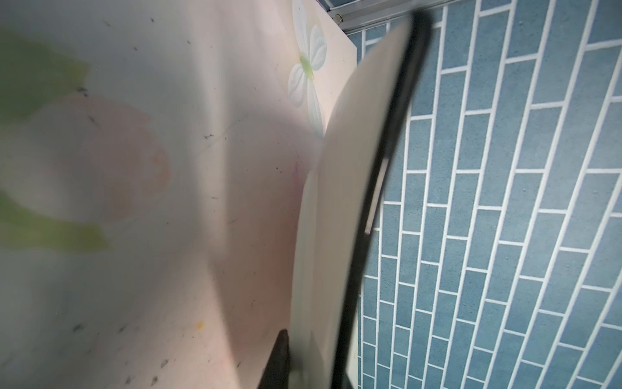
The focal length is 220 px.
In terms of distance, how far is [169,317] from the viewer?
3.95 inches

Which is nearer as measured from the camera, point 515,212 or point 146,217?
point 146,217

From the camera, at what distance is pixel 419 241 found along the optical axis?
18.46 inches

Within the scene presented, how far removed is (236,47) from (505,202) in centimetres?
47.6

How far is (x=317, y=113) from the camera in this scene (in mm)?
241

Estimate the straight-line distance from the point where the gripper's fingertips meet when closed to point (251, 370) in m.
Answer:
0.10

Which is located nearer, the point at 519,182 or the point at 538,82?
the point at 538,82

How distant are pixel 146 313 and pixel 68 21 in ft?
0.32

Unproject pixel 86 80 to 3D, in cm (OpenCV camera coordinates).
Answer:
(-7.0, -4.0, 7.1)

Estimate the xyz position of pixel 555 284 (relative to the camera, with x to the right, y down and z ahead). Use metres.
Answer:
(0.455, 0.118, 0.391)

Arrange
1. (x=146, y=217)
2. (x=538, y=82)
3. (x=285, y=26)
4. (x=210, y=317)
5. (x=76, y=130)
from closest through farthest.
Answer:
(x=76, y=130) → (x=146, y=217) → (x=210, y=317) → (x=285, y=26) → (x=538, y=82)

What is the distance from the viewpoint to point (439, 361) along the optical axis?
1.791 feet

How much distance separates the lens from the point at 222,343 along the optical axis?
0.13 meters

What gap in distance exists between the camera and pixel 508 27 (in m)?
0.32

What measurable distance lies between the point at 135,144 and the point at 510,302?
2.039 ft

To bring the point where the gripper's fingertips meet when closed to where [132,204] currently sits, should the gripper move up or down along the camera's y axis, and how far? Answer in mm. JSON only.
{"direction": "up", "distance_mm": 54}

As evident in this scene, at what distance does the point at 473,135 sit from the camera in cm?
37.1

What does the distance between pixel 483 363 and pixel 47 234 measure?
727mm

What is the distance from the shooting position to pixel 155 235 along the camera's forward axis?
0.09 m

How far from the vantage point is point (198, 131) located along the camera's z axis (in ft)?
0.36

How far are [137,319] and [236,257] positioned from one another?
58 mm

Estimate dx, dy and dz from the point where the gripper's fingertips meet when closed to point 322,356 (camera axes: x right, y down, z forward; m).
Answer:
(0.006, -0.013, -0.032)

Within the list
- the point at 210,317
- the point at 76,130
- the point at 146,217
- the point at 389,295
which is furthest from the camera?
the point at 389,295

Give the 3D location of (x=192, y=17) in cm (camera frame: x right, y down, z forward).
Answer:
(-5.1, -8.5, 10.2)

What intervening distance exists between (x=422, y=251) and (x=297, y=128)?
1.341 ft

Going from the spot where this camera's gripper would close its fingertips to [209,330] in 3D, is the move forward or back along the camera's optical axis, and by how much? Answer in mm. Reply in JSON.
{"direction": "forward", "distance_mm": 28}
